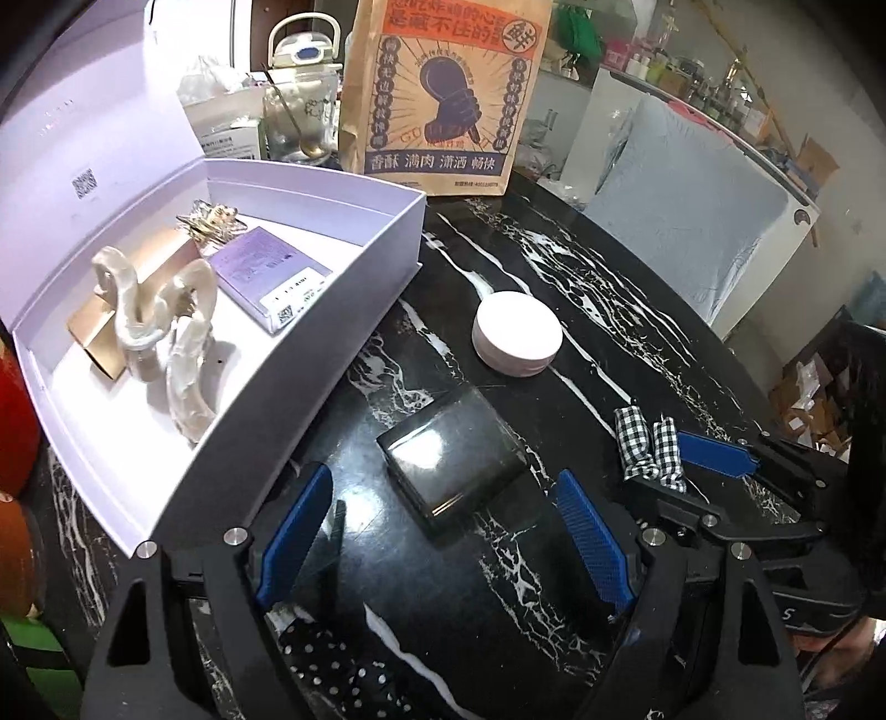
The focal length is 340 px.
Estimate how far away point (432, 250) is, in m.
0.239
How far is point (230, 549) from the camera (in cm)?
6.3
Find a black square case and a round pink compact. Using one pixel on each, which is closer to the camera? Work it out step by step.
Black square case: at (456, 459), depth ≈ 11.8 cm
Round pink compact: at (518, 333), depth ≈ 17.5 cm
Depths: 11.8 < 17.5
Closer to the camera: black square case
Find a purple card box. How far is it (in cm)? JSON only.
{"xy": [272, 273], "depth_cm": 17.7}
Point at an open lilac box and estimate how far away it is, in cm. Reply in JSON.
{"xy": [310, 344], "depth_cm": 12.7}
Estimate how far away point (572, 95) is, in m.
1.390
